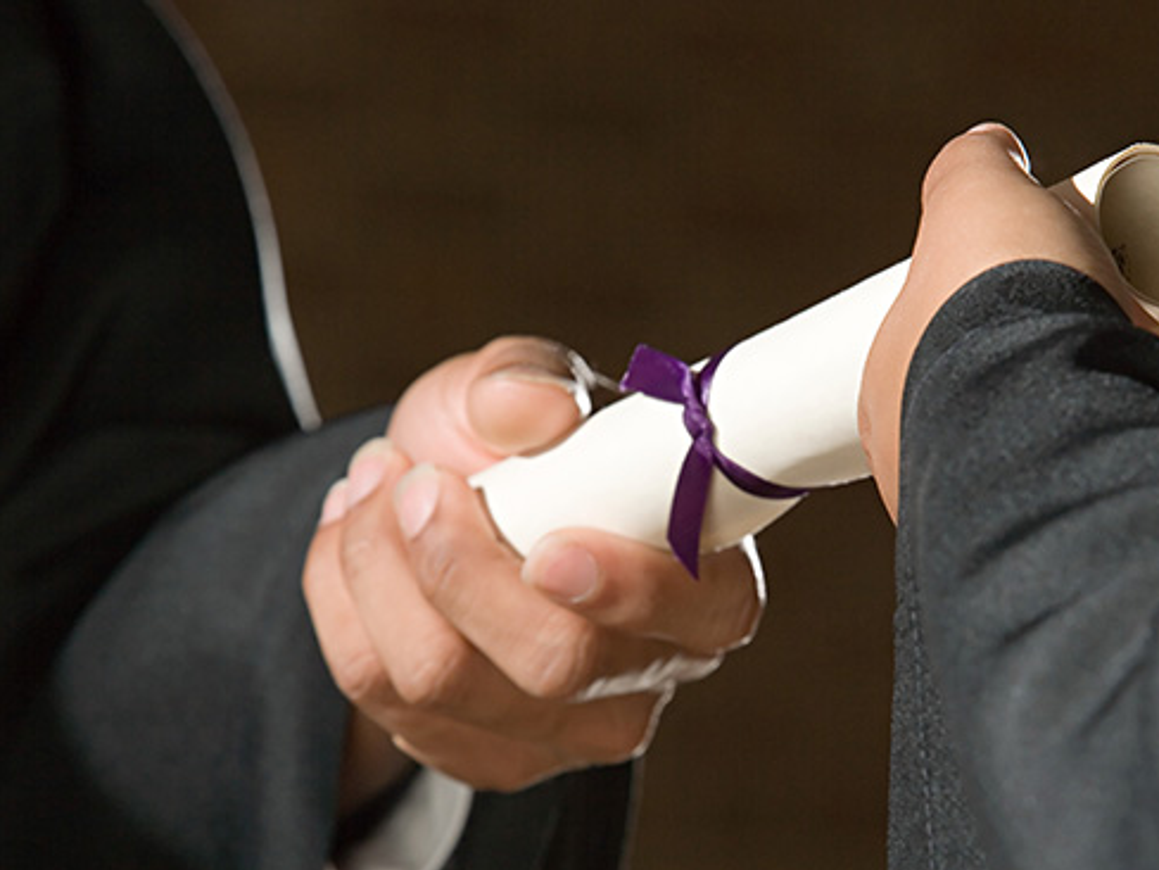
**How distant is the rolled diploma at pixel [827, 364] from the purple ribbon at pixel [699, 452]? Tell me briefly.**
Somewhere around 0.086 meters.

**How long is the purple ribbon from one end to the other? Tell me briefly.**
Around 0.077 meters, longest side.

